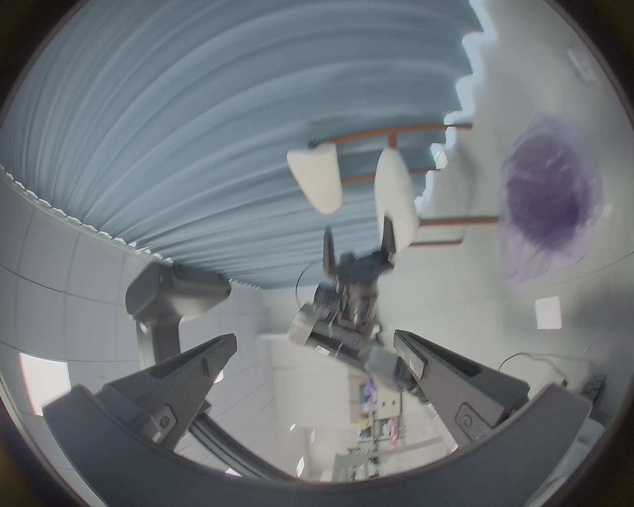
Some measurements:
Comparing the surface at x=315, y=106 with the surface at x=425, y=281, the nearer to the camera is the surface at x=315, y=106.
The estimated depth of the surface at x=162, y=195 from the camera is 0.813m.
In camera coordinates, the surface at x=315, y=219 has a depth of 1.297m.
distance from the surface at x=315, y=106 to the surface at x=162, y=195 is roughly 1.021m
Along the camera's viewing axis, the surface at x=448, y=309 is 0.923m out.
